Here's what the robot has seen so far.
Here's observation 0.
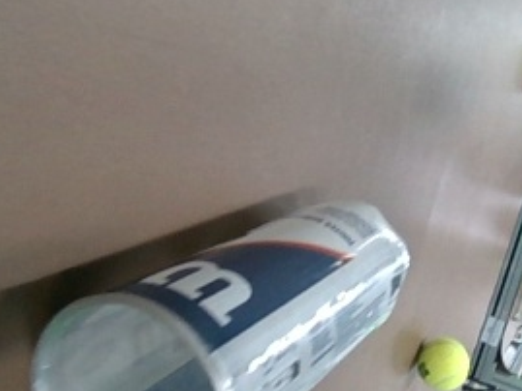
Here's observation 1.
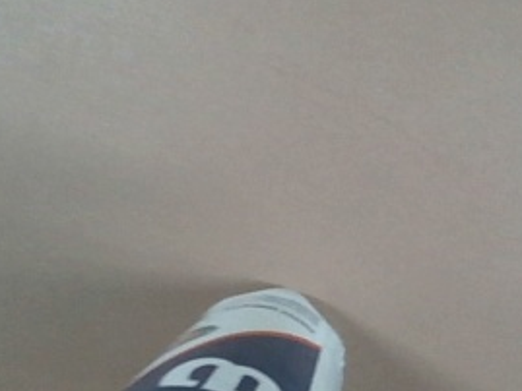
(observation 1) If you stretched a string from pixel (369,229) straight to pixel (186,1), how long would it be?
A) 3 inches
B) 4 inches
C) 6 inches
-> C
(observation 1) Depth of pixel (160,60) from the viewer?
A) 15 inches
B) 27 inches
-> A
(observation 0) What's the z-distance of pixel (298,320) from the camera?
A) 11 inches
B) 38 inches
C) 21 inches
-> A
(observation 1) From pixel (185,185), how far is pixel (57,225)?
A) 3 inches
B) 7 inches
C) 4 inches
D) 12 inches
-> A
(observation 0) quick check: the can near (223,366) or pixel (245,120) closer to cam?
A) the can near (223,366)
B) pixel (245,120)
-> A
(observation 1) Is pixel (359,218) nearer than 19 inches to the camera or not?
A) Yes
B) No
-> A
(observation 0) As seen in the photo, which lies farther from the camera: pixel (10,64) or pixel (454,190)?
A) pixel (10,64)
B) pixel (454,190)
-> B
